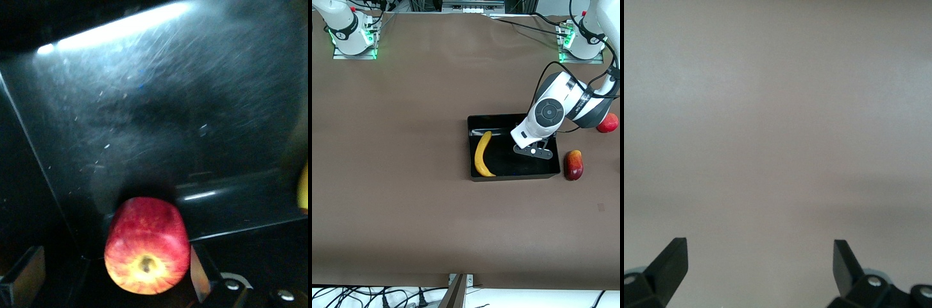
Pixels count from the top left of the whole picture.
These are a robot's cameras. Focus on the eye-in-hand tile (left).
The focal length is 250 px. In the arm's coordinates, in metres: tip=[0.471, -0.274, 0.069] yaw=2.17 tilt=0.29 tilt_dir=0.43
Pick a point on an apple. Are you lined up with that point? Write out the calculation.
Apple: pixel (147, 245)
Spot straight below the gripper: (121, 232)
Offset right in the picture ~ 0.019 m
Offset up in the picture ~ -0.007 m
Picture right, in the arm's axes = (cos(yaw), sin(yaw)) = (cos(2.17), sin(2.17)) = (-0.564, 0.826)
Picture up, in the arm's axes = (-sin(yaw), cos(yaw)) = (-0.826, -0.564)
Move = offset right * picture right + offset up * picture up = 0.019 * (-0.564, 0.826) + (-0.007) * (-0.826, -0.564) = (-0.005, 0.020) m
New position = tip + move = (0.471, -0.274) + (-0.005, 0.020) = (0.466, -0.254) m
Length of the move = sqrt((-0.005)**2 + 0.020**2) = 0.021 m
Lined up (within 0.02 m)? 0.021 >= 0.02, so no
